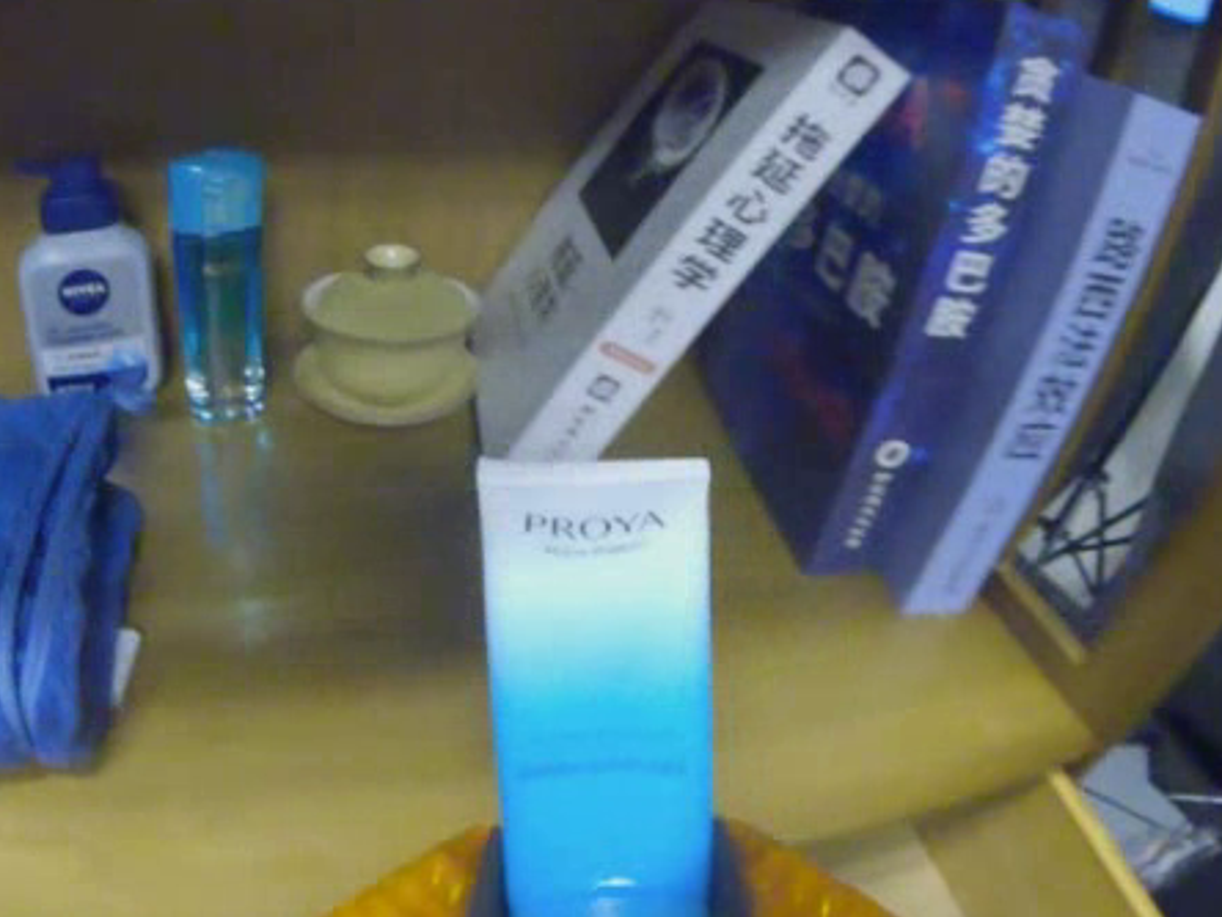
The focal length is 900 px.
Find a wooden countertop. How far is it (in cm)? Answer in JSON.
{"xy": [323, 714], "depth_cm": 27.1}
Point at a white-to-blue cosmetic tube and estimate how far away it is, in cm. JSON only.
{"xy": [601, 714], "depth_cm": 13.5}
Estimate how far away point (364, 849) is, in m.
0.234
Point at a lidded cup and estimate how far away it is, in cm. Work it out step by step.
Position in the image: (389, 334)
Endpoints: (306, 335), (472, 335)
Apparent size = 472 - 306 = 166 px
Real size: about 7.2 cm
Distance from the camera = focal length * real size / apparent size = 900 * 7.2 / 166 = 39.0 cm
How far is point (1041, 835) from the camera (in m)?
0.318
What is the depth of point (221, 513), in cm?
34.0
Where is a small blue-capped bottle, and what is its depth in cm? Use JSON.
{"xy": [89, 287], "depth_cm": 33.1}
